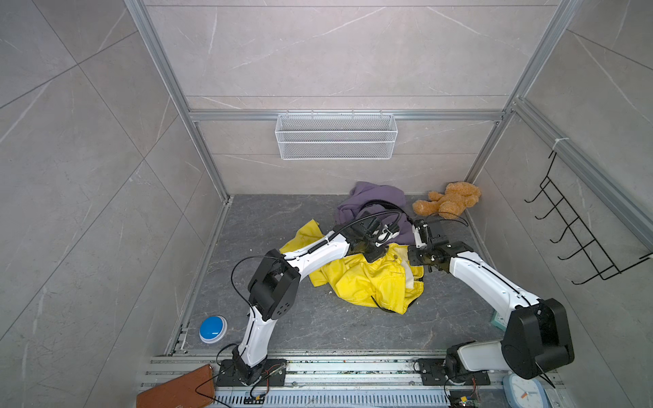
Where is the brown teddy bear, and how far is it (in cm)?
(457, 197), 110.9 cm
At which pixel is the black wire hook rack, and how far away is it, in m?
(550, 191), 0.775 m
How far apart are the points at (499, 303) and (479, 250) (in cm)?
66.1
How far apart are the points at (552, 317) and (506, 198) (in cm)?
66.3
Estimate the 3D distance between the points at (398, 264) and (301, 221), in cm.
47.9
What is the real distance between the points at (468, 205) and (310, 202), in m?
0.71
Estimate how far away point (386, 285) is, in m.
0.84
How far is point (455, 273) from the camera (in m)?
0.59
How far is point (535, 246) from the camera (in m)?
0.84
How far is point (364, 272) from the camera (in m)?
0.89
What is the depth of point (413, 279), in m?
0.87
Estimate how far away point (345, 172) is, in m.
1.16
